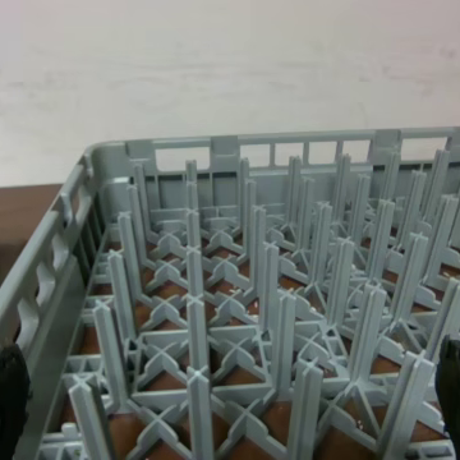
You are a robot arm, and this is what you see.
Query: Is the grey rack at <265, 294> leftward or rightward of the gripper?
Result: right
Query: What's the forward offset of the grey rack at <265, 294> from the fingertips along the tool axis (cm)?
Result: 18.7 cm
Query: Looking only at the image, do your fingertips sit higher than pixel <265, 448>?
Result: yes
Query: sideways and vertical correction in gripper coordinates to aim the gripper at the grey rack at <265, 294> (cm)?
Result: right by 2.9 cm, down by 10.0 cm
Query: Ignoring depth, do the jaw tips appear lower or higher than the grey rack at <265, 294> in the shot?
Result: lower
